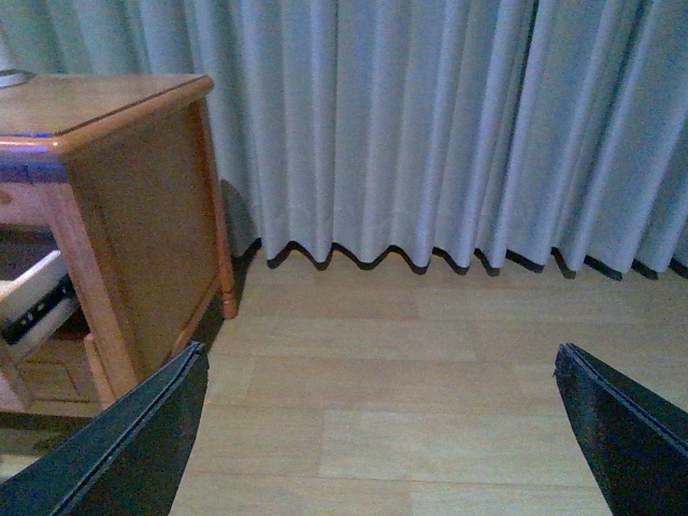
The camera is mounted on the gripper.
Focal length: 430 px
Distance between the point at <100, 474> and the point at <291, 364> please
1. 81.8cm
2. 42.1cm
1. 81.8cm

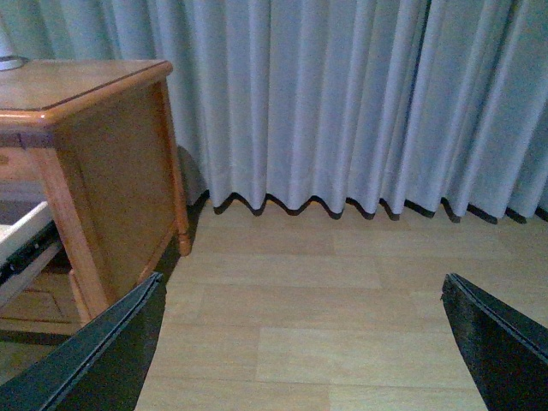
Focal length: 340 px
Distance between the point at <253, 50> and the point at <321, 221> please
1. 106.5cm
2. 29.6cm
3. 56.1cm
3. 56.1cm

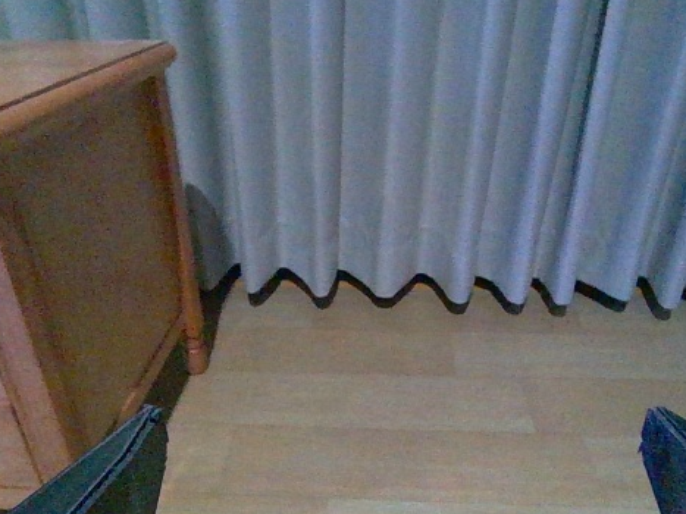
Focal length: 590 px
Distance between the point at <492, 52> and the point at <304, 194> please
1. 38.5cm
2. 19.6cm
1. 38.5cm

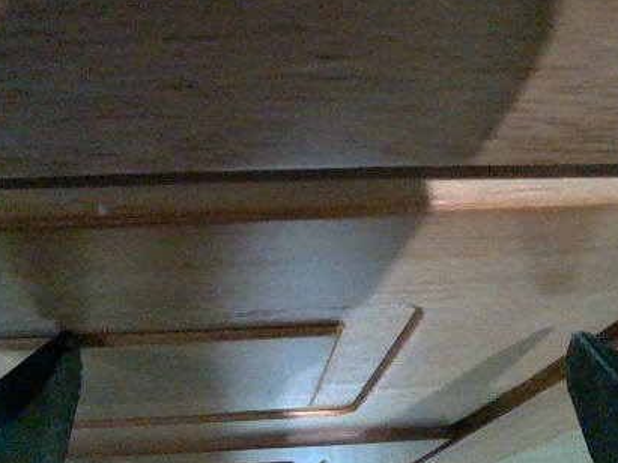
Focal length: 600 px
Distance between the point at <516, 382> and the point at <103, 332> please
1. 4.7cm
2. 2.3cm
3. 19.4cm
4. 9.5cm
4. 9.5cm

